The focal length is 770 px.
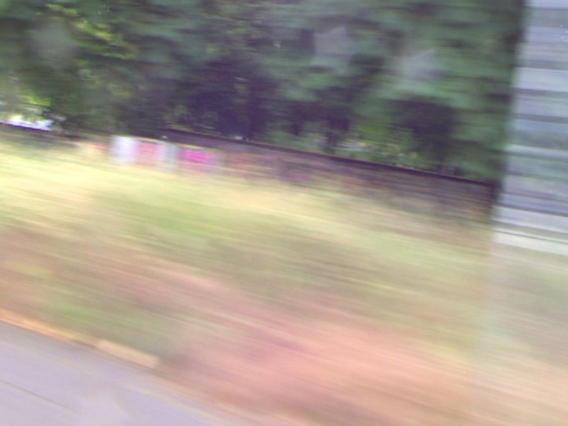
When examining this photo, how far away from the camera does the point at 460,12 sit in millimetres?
11352

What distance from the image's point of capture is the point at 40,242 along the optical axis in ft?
19.1

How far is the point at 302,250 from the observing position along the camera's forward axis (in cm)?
558

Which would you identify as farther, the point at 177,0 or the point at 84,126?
the point at 84,126

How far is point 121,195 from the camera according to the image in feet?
18.6

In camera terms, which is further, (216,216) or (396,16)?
(396,16)

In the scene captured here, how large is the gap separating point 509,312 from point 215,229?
7.34ft

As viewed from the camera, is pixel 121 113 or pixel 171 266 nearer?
pixel 171 266

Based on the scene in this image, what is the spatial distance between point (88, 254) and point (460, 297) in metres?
2.68

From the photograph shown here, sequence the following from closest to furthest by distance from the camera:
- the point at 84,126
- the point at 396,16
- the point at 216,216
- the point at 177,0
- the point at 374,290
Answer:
the point at 374,290 → the point at 216,216 → the point at 396,16 → the point at 177,0 → the point at 84,126

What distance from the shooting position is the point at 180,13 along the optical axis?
49.8 feet

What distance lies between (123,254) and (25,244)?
1141 millimetres

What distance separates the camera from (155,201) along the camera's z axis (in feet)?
18.4

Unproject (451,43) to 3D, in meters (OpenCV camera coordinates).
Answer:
(2.72, -2.65, 12.44)

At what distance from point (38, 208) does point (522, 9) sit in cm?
951

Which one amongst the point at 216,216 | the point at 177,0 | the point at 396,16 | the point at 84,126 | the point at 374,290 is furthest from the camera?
the point at 84,126

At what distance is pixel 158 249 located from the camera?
553cm

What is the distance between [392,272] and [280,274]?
854mm

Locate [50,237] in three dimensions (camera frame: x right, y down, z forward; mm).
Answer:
(-1758, 175, 5815)

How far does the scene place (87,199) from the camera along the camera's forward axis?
608 centimetres

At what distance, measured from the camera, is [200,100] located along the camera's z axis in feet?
95.2

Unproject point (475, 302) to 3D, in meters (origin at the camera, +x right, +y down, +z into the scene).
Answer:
(1.38, 0.62, 5.68)

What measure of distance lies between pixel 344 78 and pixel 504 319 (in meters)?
7.26
